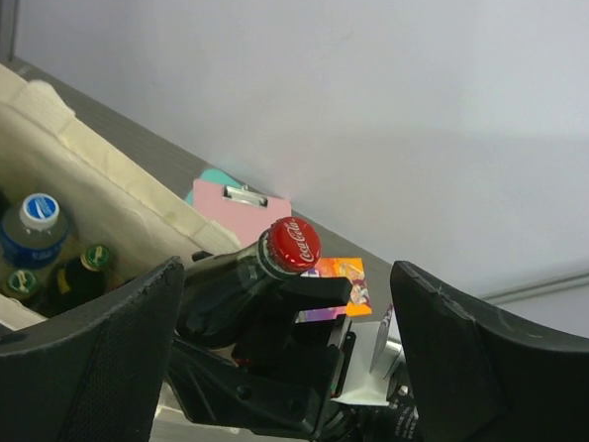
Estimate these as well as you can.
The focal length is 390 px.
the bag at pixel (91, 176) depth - 35.1cm
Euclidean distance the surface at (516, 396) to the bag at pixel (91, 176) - 36.7cm
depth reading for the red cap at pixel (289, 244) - 18.5cm
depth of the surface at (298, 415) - 21.7cm
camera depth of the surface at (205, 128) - 69.4cm
